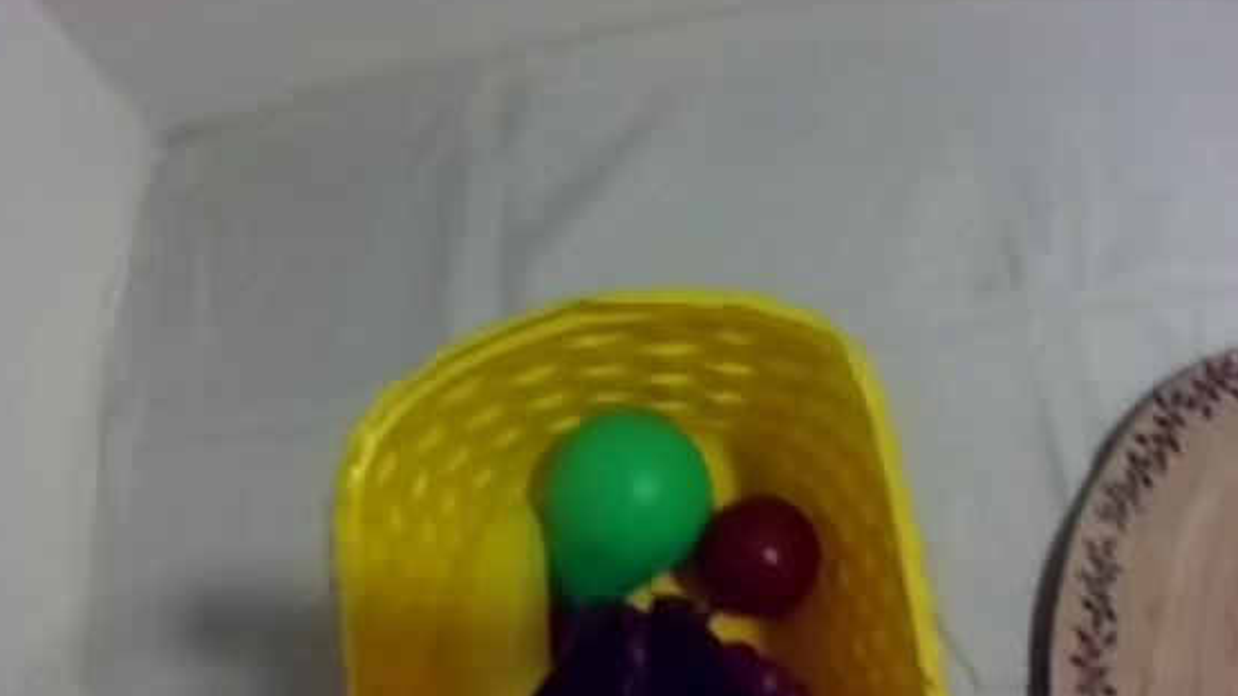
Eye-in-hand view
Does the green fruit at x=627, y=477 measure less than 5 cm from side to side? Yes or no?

No

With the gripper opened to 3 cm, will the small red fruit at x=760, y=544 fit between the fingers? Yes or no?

No

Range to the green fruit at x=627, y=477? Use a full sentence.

Measured from the camera, the green fruit at x=627, y=477 is 33.4 cm away.

